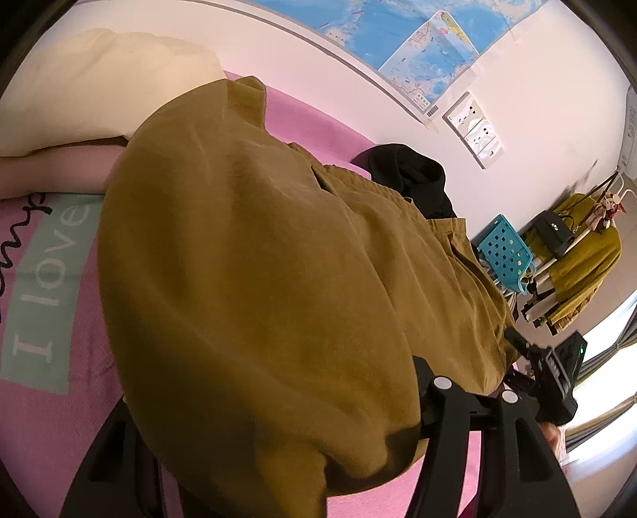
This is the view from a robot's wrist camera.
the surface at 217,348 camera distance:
6 cm.
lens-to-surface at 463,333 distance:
18 cm.
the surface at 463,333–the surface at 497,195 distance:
70 cm.
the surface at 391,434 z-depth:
6 cm.
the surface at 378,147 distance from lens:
38 cm.
